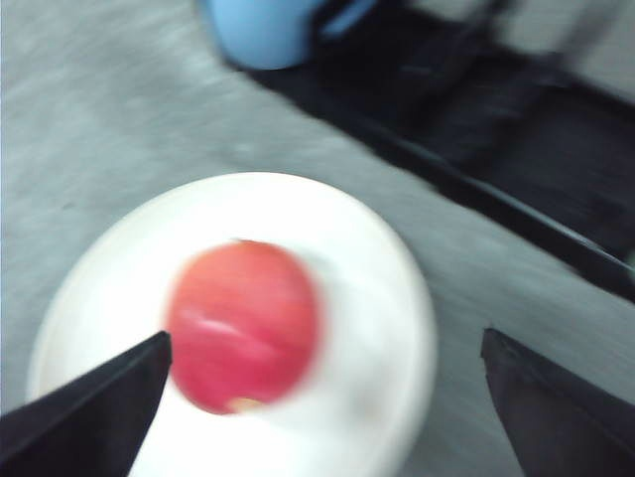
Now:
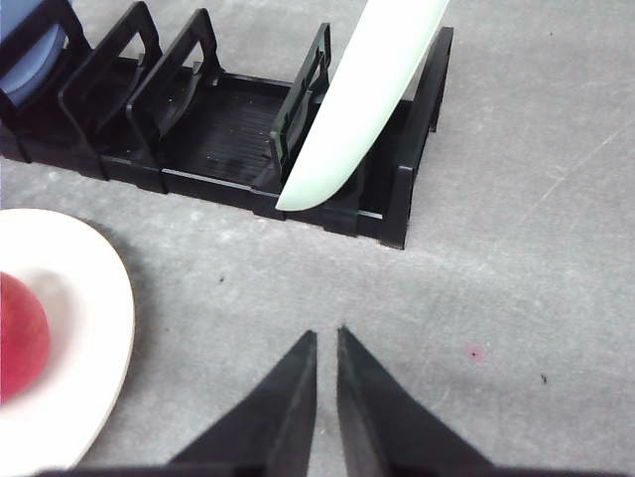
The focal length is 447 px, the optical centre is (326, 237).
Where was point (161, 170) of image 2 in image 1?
[476, 181]
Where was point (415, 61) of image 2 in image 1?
out of view
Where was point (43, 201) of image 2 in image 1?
[324, 170]
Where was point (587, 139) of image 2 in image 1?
out of view
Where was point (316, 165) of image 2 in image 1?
out of view
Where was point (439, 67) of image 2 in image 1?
out of view
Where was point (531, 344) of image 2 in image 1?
out of view
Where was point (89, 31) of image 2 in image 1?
out of view
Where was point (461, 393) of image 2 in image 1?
out of view
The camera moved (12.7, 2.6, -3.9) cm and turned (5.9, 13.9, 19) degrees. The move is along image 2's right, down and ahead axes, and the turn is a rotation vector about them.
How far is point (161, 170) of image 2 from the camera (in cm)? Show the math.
Same point in image 1: (476, 181)
Lens distortion: small
Corrected for the turn = (476, 181) rotated by (-5.9, -13.9, -19) degrees = (346, 202)
Parallax in x = 346 - 161 = 185 px
Pixels from centre = 346 - 326 = 20 px
Depth = (focal length * move right - pixels from centre * move ahead) / parallax = (447 * 12.7 - 20 * (-3.9)) / 185 = (5676.9 - (-78)) / 185 = 5754.9 / 185 = 31.1 cm
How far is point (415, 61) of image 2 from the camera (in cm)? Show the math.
Same point in image 1: out of view, so can't triangulate
Depth ≈ 17.7 cm
